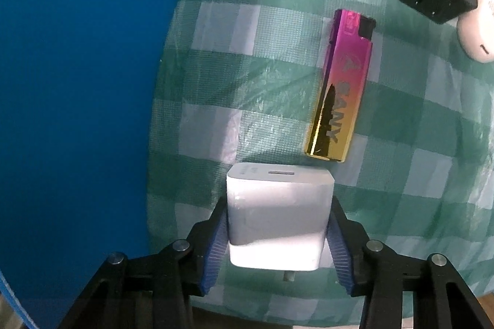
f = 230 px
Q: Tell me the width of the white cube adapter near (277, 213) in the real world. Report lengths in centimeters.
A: 4.8 centimeters.
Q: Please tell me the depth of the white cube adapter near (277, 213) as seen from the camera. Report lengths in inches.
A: 3.9 inches.
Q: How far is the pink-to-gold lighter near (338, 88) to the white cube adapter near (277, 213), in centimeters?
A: 6.3 centimeters.
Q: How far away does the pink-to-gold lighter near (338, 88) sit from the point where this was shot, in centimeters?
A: 10.1 centimeters.
